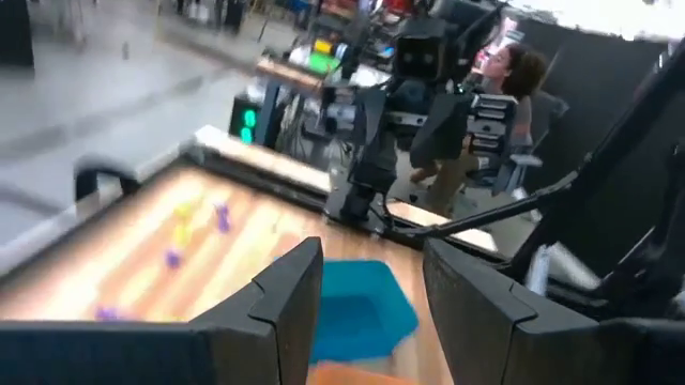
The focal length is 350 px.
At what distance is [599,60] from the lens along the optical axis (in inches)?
124.00

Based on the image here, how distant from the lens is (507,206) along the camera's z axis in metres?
0.663

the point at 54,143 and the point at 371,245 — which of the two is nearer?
the point at 371,245

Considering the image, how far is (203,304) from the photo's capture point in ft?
1.497

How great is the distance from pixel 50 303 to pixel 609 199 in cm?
311.8

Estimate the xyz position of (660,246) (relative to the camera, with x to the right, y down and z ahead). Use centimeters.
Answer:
(62.6, 10.1, 67.8)

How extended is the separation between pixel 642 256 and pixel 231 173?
86.7 centimetres

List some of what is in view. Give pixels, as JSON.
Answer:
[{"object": "person", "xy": [514, 75]}]

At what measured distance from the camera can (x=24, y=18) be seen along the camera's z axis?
8.116 ft

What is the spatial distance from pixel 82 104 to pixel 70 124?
36.7 cm

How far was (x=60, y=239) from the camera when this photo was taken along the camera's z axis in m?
0.450

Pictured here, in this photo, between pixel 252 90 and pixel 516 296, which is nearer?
pixel 516 296

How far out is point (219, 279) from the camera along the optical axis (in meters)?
0.498

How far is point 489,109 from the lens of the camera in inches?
12.39

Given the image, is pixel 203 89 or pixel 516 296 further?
pixel 203 89

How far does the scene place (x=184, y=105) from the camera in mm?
3087

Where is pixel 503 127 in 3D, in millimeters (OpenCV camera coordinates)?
(145, -62, 316)

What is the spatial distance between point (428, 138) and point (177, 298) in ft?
1.242
